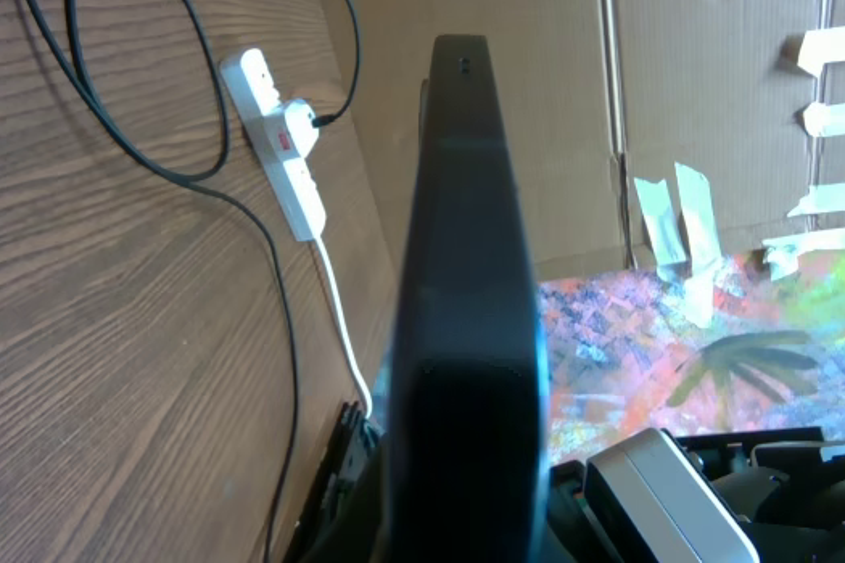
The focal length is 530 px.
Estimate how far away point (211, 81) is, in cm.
47.7
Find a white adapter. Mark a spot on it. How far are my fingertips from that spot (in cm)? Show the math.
Where the fingertips would meet: at (414, 459), depth ≈ 9.5 cm
White adapter: at (277, 121), depth ≈ 51.0 cm
Ahead = object depth - fingertip depth = 51.0 - 9.5 = 41.5 cm
Right of the fingertips ≈ -13.8 cm
Down from the fingertips ≈ -18.3 cm
Distance = sqrt(ahead^2 + right^2 + down^2) = sqrt(41.5^2 + (-13.8)^2 + (-18.3)^2) = 47.4 cm
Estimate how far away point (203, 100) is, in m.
0.459
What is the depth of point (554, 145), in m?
0.891
